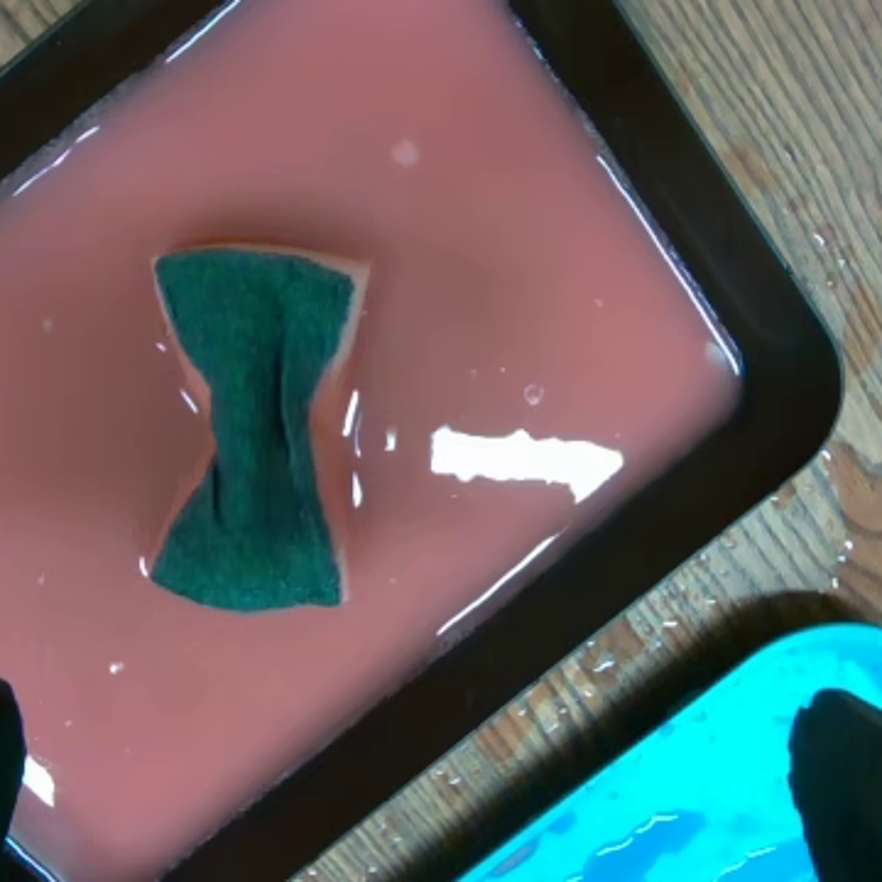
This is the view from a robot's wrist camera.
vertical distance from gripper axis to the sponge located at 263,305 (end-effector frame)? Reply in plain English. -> In end-effector coordinates, the vertical delta from the gripper's pointing axis to the sponge located at 263,305 is 0.019 meters up.
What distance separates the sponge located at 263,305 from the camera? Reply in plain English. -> The sponge located at 263,305 sits 0.186 meters from the camera.
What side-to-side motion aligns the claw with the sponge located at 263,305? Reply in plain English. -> To be in line with the sponge located at 263,305, the fingertips should slide 0.033 meters left.
